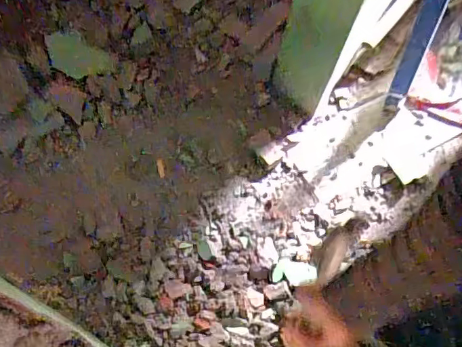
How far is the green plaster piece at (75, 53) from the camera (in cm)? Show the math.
Opposite edges: (46, 36), (107, 74)
Real size ≈ 22.0 cm
Apparent size = √((107 − 46)² + (74 − 36)²) = 72 px
Focal length ≈ 470 px
Depth = focal length × real size / apparent size = 470 × 22.0 / 72 = 143.6 cm
